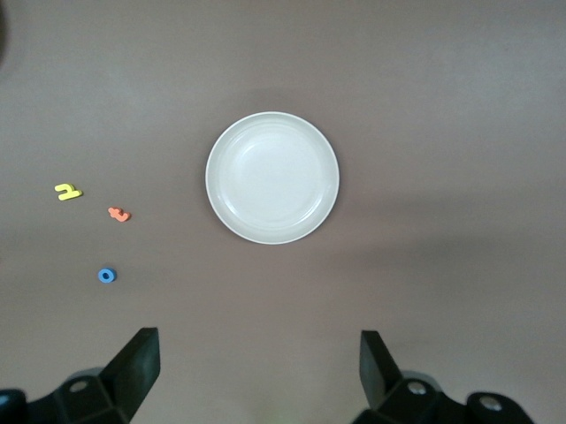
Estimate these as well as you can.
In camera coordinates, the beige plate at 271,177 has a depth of 529 millimetres.
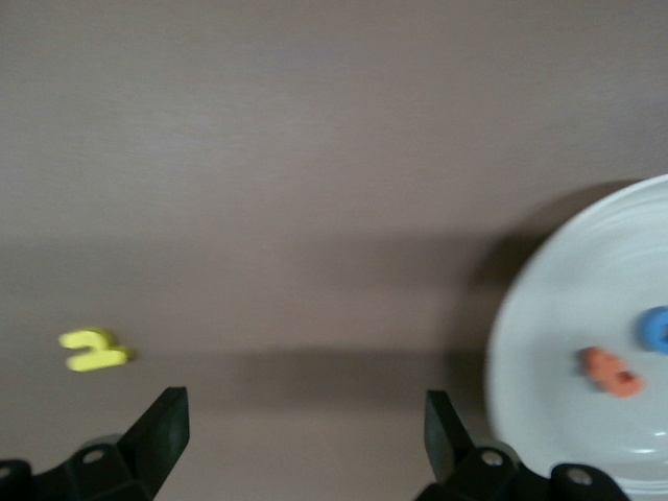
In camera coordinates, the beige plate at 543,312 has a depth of 216 millimetres.
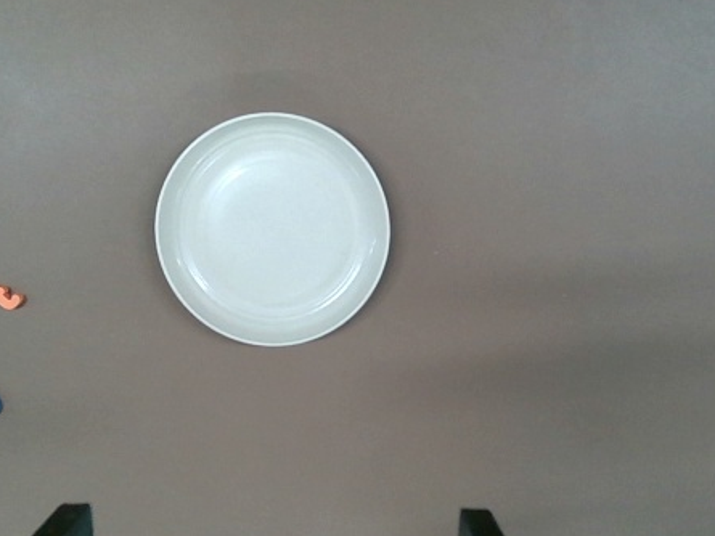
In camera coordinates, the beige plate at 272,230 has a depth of 545 millimetres.
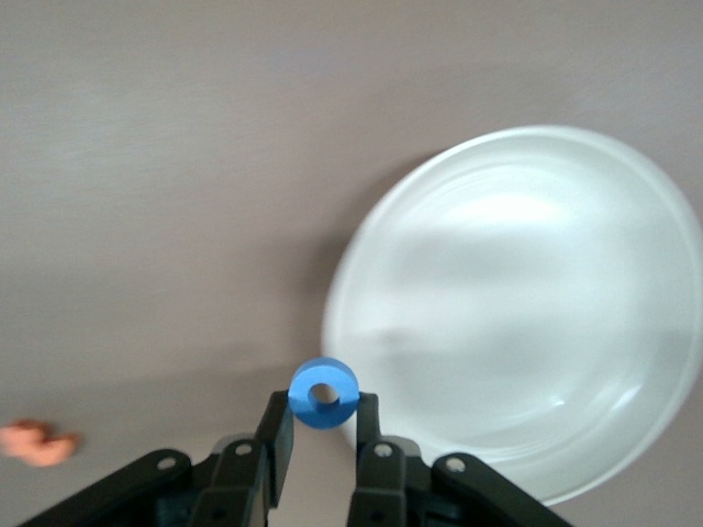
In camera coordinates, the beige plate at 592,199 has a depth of 219 millimetres.
